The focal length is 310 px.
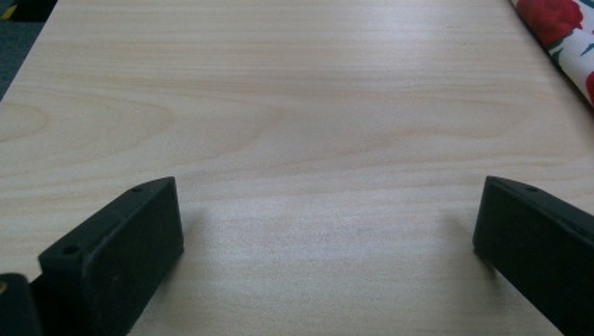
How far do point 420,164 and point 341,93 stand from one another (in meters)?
0.04

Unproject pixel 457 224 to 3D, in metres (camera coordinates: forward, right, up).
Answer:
(0.099, 0.053, -0.019)

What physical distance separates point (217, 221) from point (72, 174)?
0.187 feet

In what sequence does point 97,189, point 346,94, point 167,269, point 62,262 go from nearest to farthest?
point 62,262, point 167,269, point 97,189, point 346,94

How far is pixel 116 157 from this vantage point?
0.11 meters

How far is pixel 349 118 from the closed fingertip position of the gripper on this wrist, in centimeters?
3.0

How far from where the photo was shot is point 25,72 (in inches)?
5.14

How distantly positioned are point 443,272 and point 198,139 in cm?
9.5

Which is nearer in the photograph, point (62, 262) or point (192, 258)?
point (62, 262)

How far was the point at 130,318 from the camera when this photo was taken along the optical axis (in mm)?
65

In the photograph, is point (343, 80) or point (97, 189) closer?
point (97, 189)

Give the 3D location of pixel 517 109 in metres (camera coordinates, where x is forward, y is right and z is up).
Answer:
(0.122, 0.089, 0.024)

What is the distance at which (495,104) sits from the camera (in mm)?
123

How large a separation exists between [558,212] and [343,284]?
56mm

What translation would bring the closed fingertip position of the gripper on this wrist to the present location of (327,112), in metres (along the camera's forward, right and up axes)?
(0.007, 0.002, 0.029)

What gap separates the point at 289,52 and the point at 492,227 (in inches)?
4.08

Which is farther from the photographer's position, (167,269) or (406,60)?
(406,60)

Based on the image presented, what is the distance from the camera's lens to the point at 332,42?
0.455ft

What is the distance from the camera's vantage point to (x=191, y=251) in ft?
0.31

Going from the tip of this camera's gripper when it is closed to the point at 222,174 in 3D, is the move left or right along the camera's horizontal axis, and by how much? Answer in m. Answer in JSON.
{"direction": "left", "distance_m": 0.036}

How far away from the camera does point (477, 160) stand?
4.36 inches

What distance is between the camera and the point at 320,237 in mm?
97

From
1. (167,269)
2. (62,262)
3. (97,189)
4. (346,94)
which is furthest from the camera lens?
(346,94)

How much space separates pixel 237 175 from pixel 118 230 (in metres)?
0.05

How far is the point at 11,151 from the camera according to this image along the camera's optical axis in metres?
0.11

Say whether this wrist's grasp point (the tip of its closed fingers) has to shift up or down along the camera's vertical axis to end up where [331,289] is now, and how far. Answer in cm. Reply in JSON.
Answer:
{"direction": "down", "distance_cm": 2.8}

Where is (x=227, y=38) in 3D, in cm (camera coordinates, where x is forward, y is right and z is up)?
(14.0, -3.2, 6.0)
